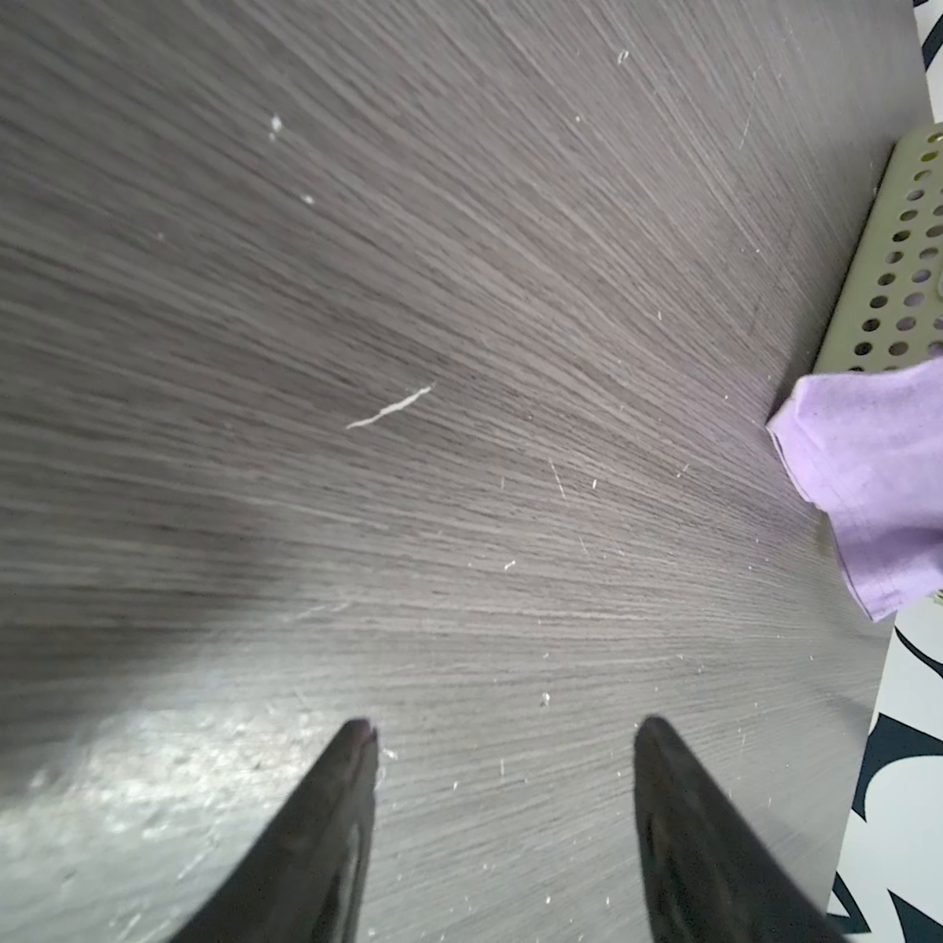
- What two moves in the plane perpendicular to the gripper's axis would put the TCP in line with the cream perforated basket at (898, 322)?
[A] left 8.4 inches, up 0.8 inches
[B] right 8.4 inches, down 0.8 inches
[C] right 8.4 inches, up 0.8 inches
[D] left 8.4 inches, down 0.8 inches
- C
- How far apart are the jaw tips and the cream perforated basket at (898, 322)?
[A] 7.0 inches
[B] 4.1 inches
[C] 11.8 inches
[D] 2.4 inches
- C
